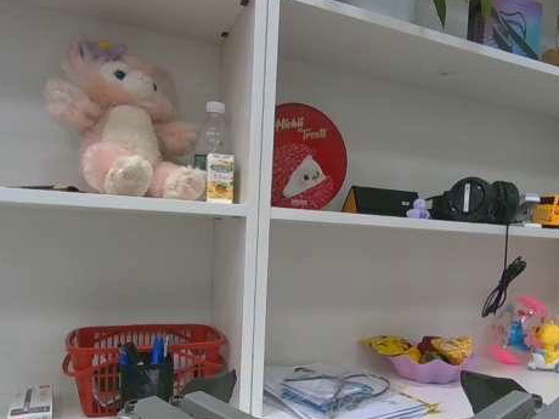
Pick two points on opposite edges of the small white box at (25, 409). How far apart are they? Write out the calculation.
True size: about 6.1 cm
Edge pixels: (9, 409), (52, 409)
Size in pixels = 52 - 9 = 43 px
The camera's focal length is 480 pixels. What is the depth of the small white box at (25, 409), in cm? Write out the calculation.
Depth = focal length * true size / size in pixels = 480 * 6.1 / 43 = 68.1 cm
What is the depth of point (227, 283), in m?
0.84
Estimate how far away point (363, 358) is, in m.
1.12
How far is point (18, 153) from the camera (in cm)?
79.9
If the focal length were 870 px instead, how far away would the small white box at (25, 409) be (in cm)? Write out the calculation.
Depth = focal length * true size / size in pixels = 870 * 6.1 / 43 = 123.4 cm
